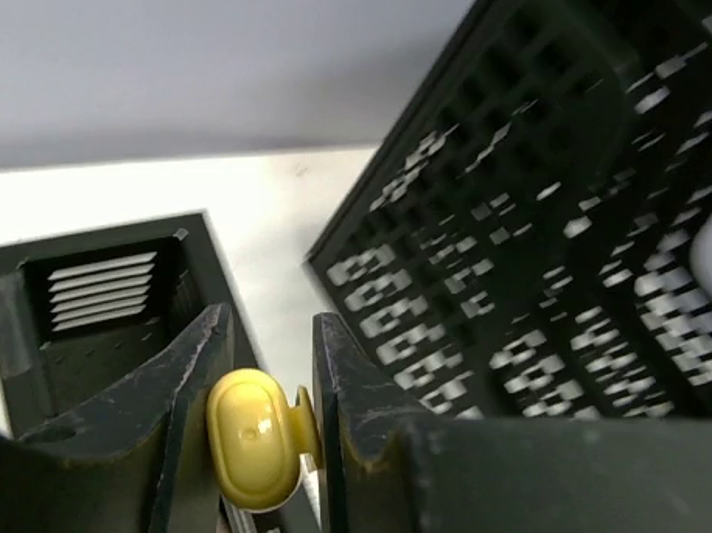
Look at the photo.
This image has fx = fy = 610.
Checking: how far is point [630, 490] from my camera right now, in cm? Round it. Depth: 3 centimetres.
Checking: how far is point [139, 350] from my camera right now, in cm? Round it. Depth: 36 centimetres.
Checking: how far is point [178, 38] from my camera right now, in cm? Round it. Depth: 38 centimetres.
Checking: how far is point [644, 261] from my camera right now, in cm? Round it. Depth: 53 centimetres.
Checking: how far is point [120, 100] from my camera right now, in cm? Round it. Depth: 41 centimetres.
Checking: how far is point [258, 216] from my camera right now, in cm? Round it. Depth: 47 centimetres.
